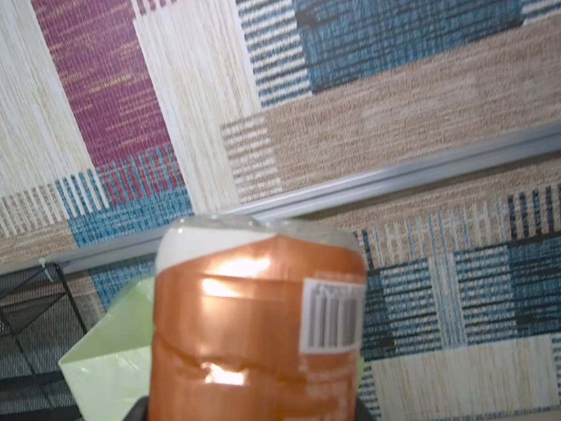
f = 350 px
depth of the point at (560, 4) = 450 mm
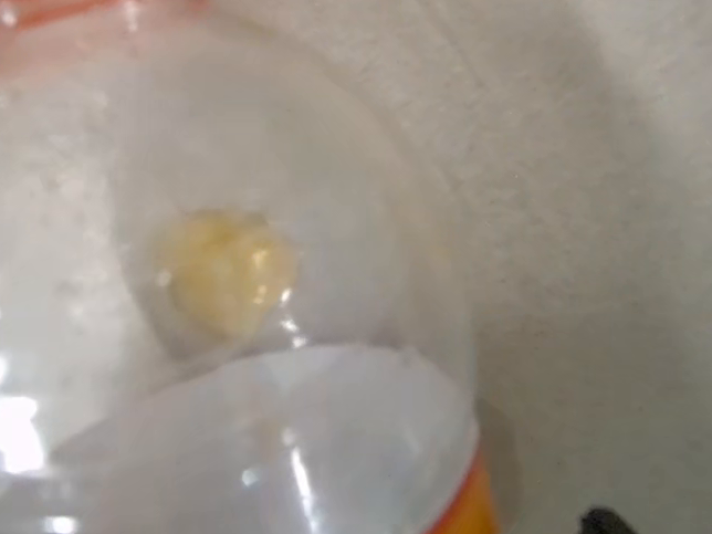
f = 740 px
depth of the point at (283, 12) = 100 mm
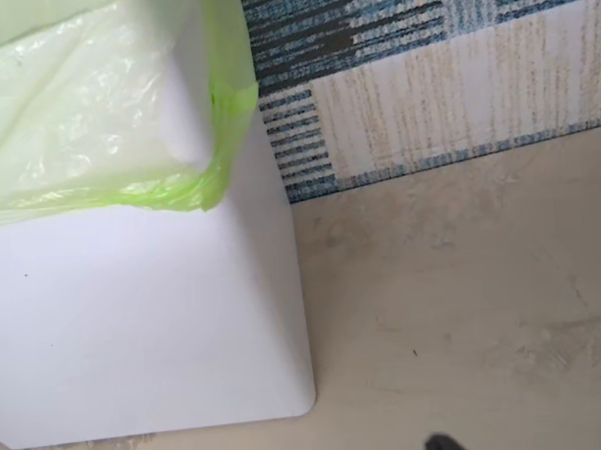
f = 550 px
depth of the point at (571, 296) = 438 mm
